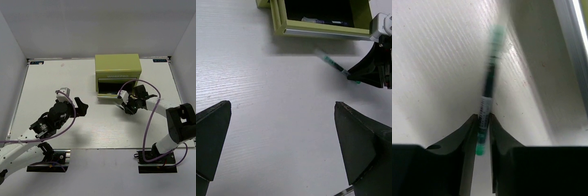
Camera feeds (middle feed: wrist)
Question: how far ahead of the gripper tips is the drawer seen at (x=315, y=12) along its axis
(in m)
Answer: 0.318 meters.

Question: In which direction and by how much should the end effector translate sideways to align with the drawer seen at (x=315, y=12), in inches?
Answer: Right: 2.6 inches.

